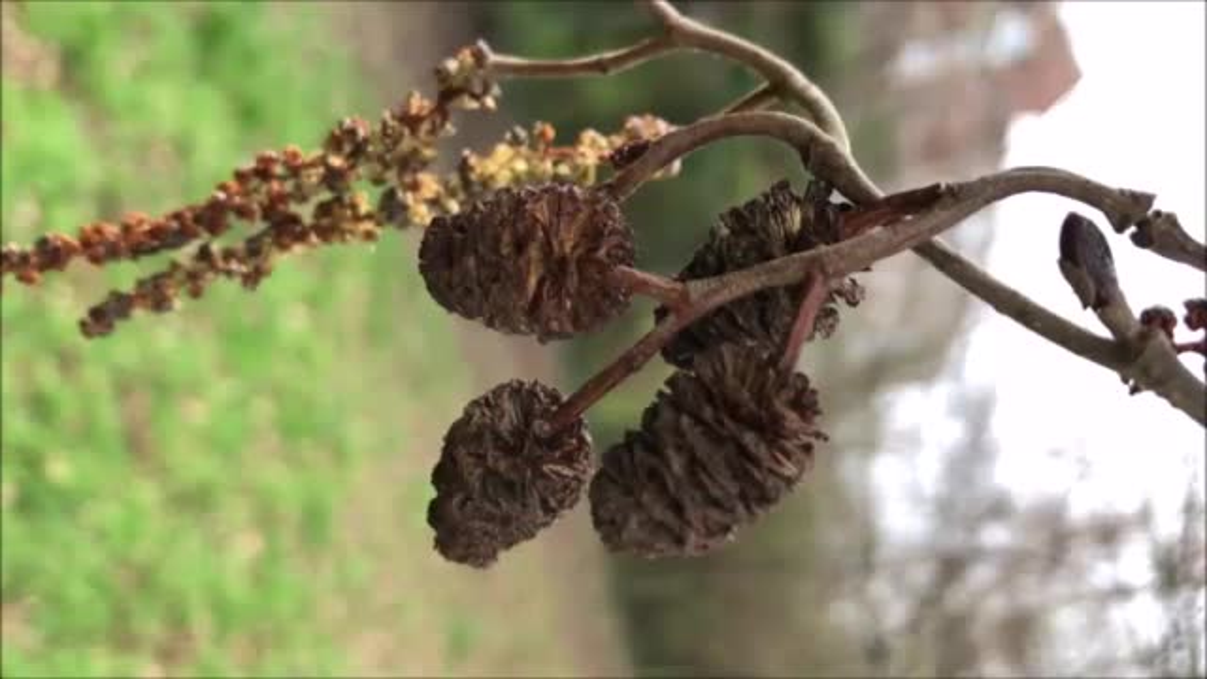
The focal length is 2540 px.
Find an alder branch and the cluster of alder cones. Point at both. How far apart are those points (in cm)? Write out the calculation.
Alder branch: pixel (883, 249), depth ≈ 16.8 cm
Cluster of alder cones: pixel (687, 423), depth ≈ 16.4 cm
Gap across the image ≈ 1.7 cm
Depth gap = 16.8 − 16.4 = 0.4 cm
Distance = √(gap across the image² + depth gap²) = √(1.7² + 0.4²) = 1.7 cm
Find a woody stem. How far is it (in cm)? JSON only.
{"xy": [806, 317], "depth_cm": 16.5}
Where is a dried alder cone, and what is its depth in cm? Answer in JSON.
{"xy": [708, 455], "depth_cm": 16.3}
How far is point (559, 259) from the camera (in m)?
0.171
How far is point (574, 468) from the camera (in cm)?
17.5
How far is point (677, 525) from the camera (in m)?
0.165
